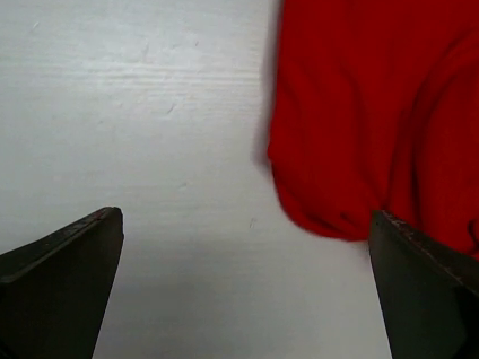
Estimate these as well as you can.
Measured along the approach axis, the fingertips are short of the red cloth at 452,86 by 119 millimetres.
